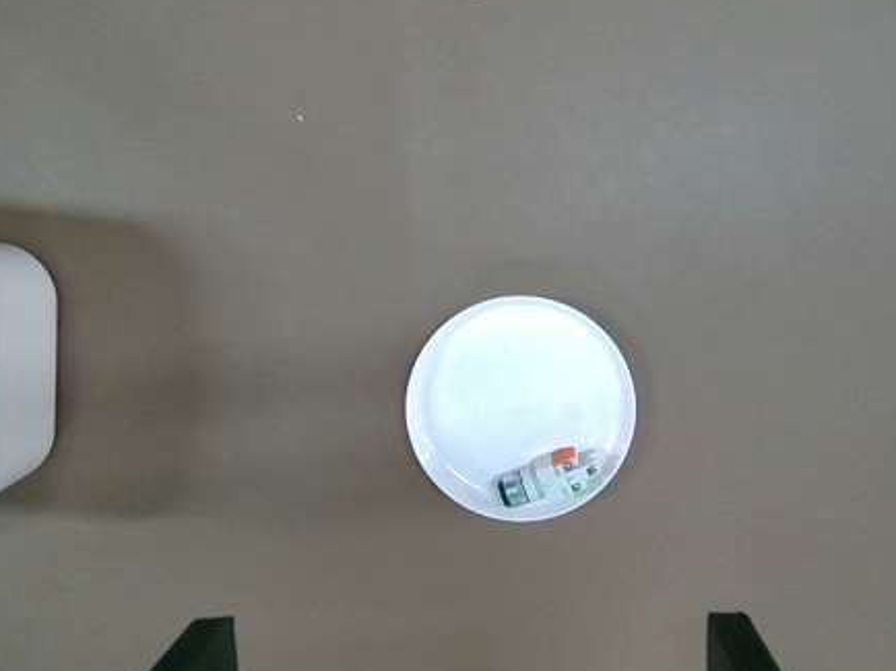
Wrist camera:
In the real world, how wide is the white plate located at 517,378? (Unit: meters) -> 0.183 m.
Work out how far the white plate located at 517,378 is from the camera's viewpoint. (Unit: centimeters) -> 65.3 cm.
